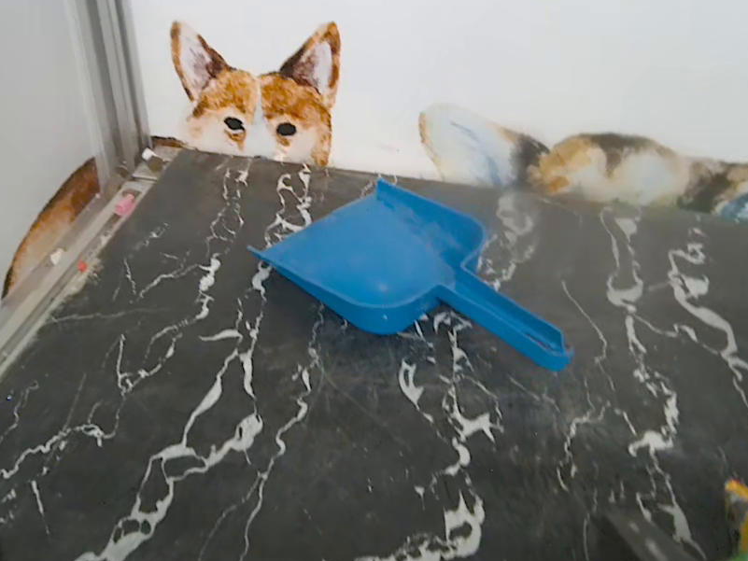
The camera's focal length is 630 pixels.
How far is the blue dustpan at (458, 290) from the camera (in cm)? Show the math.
True span ≈ 17.4 cm
Opposite edges: (307, 226), (562, 334)
Apparent span = √((562 − 307)² + (334 − 226)²) = 277 px
Depth = focal length × true span ÷ apparent span = 630 × 17.4 ÷ 277 = 39.6 cm
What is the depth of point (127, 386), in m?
0.329
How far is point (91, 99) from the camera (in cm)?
49.2
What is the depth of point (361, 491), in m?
0.279
